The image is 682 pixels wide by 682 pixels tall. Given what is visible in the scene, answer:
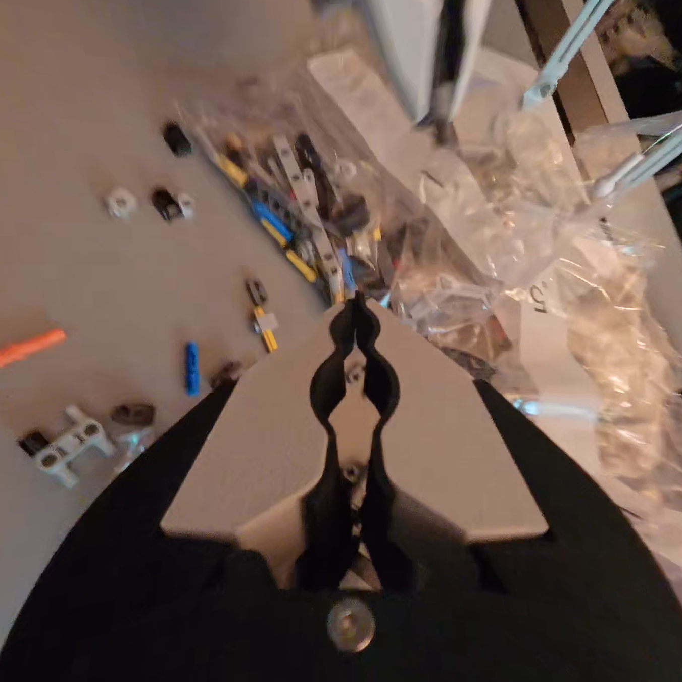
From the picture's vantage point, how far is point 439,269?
0.254 m

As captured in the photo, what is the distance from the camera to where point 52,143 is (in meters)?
0.192

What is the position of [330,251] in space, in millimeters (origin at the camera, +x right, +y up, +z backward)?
(-5, 48, -221)

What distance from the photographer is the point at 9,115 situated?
187 mm

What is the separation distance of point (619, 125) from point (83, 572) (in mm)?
340

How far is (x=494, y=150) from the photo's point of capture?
0.320 metres

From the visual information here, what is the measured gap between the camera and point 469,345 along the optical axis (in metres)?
0.251

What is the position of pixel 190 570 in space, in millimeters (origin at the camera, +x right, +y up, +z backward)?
(-21, -33, -59)

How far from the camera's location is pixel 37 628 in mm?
53

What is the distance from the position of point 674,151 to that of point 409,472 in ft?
1.051

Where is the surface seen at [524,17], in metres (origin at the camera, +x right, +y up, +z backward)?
(0.211, 0.370, -0.461)

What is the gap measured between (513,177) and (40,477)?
0.348m

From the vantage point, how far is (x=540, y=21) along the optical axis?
468 mm

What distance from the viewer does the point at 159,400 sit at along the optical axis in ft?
0.602

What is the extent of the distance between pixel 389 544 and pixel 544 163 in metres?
0.314

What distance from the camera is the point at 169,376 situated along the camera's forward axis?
188 mm
